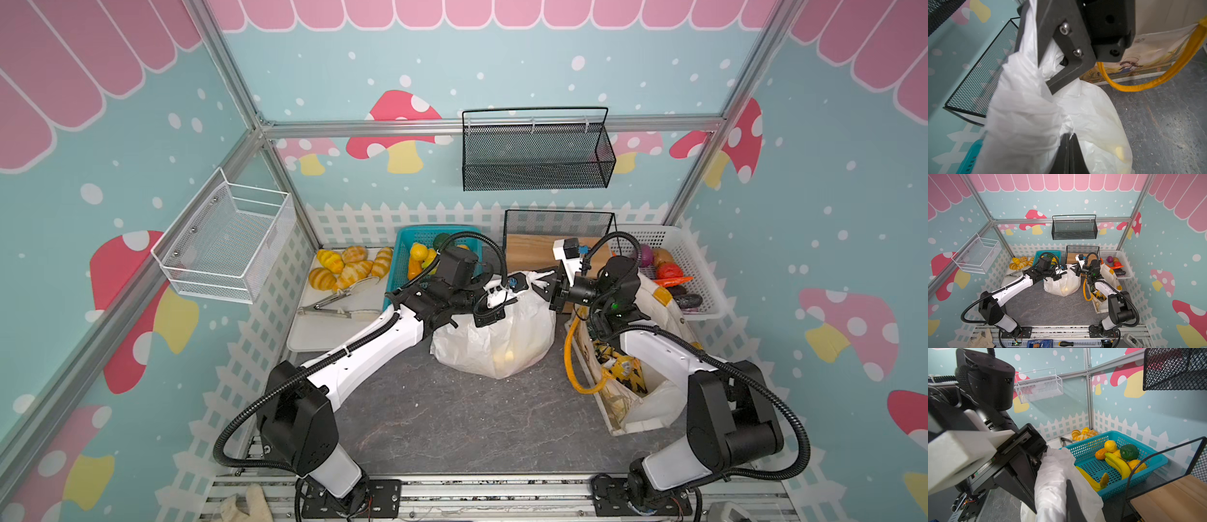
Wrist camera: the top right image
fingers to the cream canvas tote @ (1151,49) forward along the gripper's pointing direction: 13 centimeters
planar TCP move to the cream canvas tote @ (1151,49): Right: 16 centimeters / up: 6 centimeters
